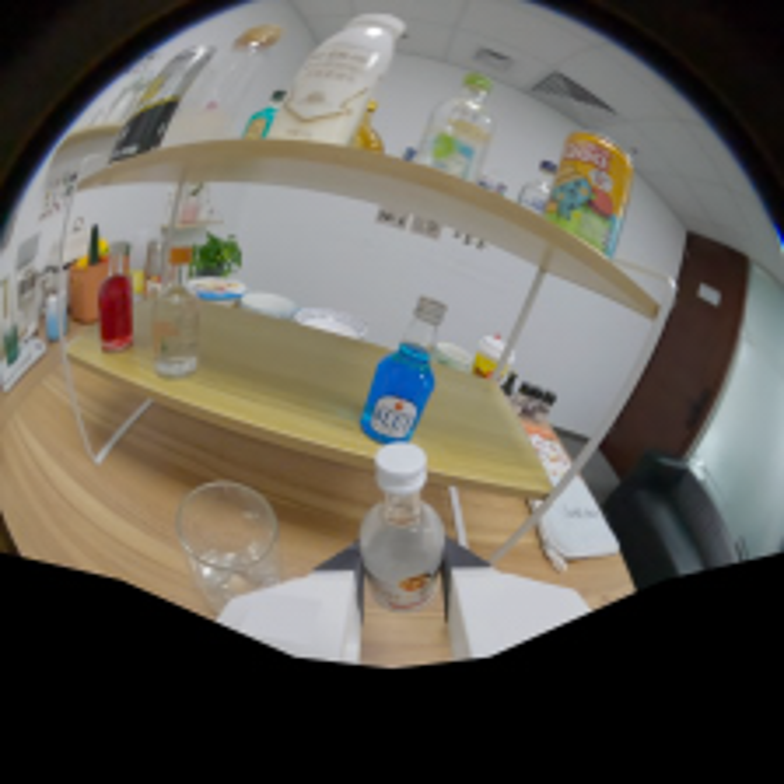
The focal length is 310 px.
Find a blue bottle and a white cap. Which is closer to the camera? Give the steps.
Blue bottle: pixel (404, 383), depth ≈ 18.7 cm
White cap: pixel (404, 481), depth ≈ 9.1 cm
Depths: 9.1 < 18.7
Closer: white cap
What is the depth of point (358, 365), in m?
0.301
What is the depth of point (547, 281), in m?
1.845
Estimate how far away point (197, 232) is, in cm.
120.5
